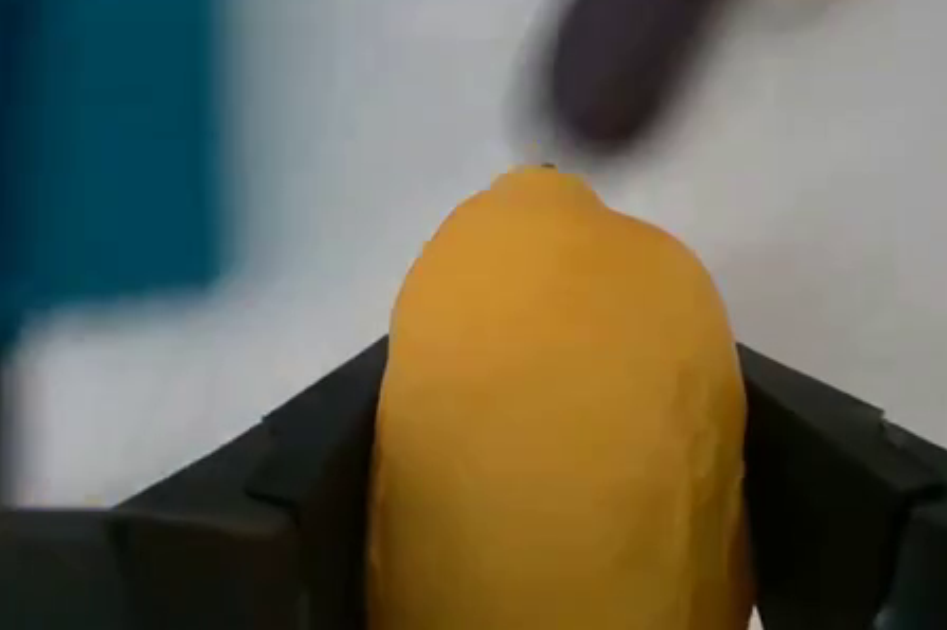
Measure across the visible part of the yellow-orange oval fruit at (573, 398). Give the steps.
Real size ≈ 4.2 cm
Edges: (379, 398), (745, 398)
Size in pixels = 745 - 379 = 366 px
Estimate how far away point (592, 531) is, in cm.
6.6
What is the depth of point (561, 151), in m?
0.209
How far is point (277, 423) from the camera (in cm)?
7.4
